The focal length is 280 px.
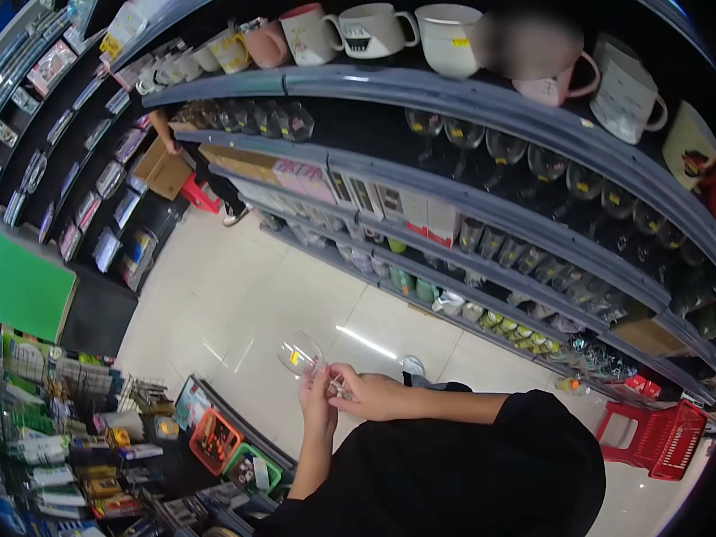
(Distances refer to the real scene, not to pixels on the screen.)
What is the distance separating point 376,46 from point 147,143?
2.24 m

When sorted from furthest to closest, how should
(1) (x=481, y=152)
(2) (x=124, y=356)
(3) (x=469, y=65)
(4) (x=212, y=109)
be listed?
1. (2) (x=124, y=356)
2. (4) (x=212, y=109)
3. (1) (x=481, y=152)
4. (3) (x=469, y=65)

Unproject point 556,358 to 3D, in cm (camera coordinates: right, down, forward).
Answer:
(90.2, 40.9, 96.2)

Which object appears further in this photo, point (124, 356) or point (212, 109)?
point (124, 356)

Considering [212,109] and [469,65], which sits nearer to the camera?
[469,65]

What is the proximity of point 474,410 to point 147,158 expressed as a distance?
2.31 m

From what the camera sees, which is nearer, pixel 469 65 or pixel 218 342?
pixel 469 65

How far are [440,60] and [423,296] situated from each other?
110.3 centimetres

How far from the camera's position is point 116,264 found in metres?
1.73

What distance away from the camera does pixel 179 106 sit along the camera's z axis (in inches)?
35.74

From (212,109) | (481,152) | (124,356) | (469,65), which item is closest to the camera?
(469,65)

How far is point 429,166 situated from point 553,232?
29.4 centimetres

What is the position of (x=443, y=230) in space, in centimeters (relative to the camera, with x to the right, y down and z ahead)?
(22.4, -9.8, 69.5)

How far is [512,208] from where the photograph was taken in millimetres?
460

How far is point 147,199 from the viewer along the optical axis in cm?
187.3

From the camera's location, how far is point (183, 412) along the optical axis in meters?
1.30

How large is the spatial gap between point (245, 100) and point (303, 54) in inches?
15.88

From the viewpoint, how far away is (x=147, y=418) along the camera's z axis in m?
0.89

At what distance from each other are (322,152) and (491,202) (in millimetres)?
396

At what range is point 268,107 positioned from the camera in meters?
0.63

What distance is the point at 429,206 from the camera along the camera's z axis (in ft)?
2.10

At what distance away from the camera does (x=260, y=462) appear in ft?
3.50

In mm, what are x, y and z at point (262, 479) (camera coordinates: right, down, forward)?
(-466, 1111, 1061)
